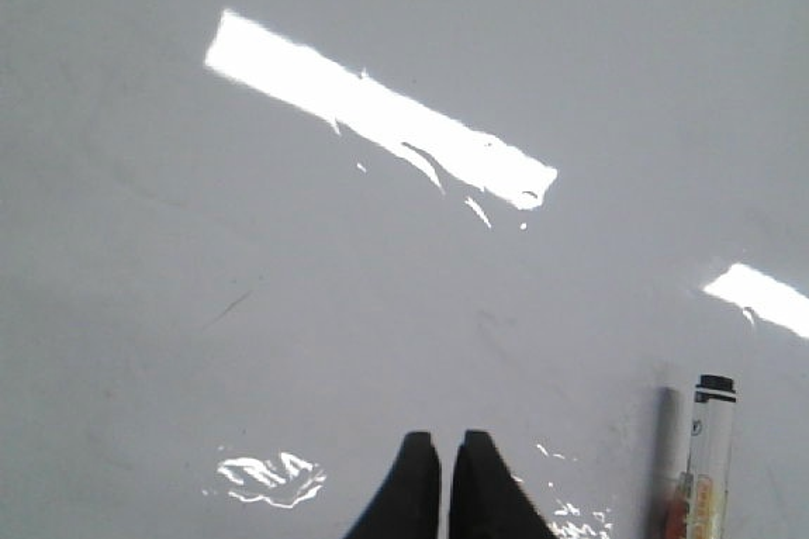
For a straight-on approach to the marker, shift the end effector 106 mm right and 108 mm down.
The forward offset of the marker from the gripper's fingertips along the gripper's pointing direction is 143 mm.
